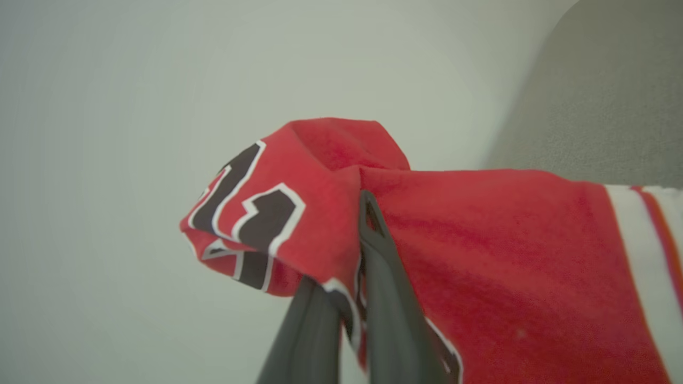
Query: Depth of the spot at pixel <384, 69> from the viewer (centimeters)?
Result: 43.3cm
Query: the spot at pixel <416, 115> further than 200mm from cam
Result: yes
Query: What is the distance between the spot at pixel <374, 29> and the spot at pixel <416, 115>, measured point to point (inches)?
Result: 6.1in
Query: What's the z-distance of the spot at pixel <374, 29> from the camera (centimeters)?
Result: 42.7cm
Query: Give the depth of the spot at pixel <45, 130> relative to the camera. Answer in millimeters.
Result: 286mm
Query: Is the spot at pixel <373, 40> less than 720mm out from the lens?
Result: yes
